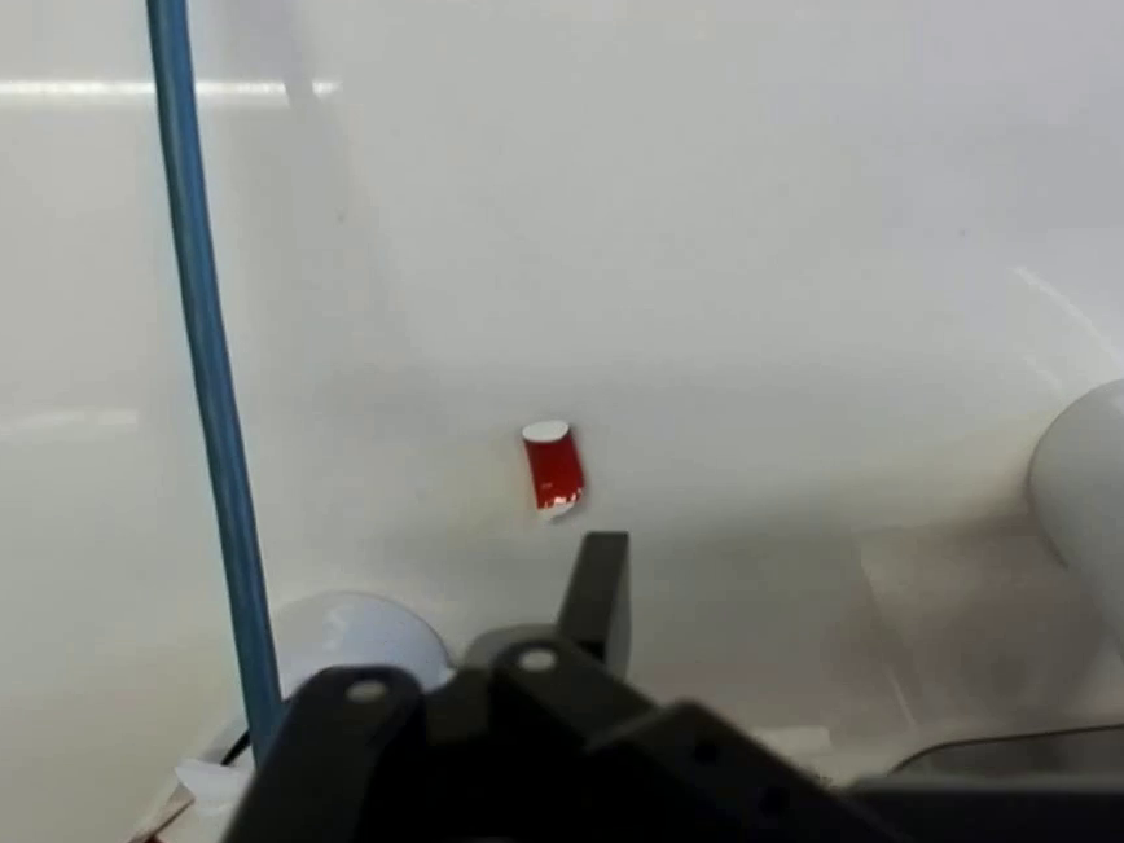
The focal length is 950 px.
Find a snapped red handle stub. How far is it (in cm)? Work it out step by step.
Pixel: (548, 438)
Endpoints: (546, 421), (564, 513)
Size in the image = √((564 - 546)² + (513 - 421)²) = 94 px
True size ≈ 3.2 cm
Distance = focal length · true size / size in the image = 950 · 3.2 / 94 = 32.3 cm
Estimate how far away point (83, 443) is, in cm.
31.8
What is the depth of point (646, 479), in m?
0.343
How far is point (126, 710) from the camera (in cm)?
37.2
